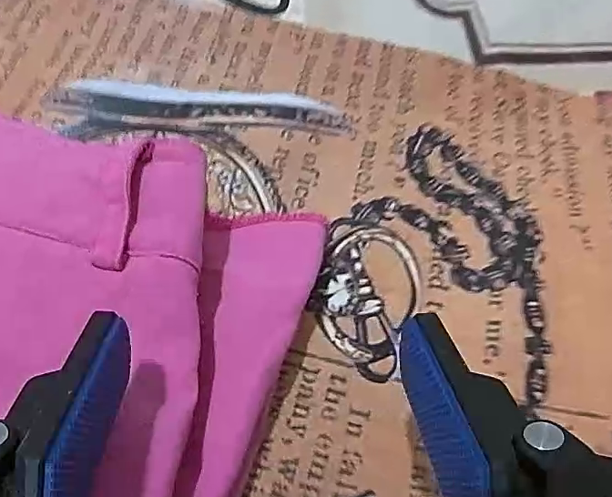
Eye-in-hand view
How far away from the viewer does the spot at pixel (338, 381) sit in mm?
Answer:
Approximately 166 mm.
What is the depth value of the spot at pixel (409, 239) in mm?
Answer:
Approximately 201 mm.
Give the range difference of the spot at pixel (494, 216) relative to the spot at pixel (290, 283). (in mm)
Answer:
Approximately 38 mm.
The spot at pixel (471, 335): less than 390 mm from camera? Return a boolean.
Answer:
True
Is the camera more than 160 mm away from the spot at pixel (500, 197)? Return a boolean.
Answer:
True
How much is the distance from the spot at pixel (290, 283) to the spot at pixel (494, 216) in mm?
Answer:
Approximately 89 mm.
